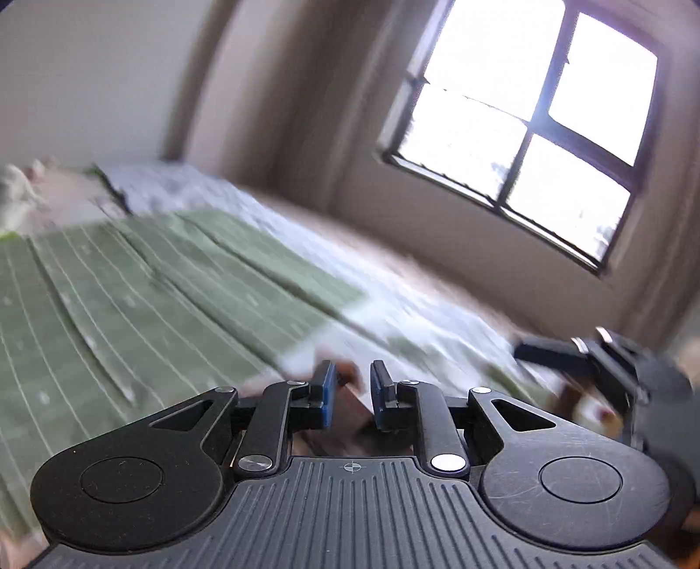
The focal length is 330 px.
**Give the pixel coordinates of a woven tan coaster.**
I can't answer that: there isn't a woven tan coaster in the photo.

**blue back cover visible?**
No

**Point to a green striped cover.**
(145, 285)

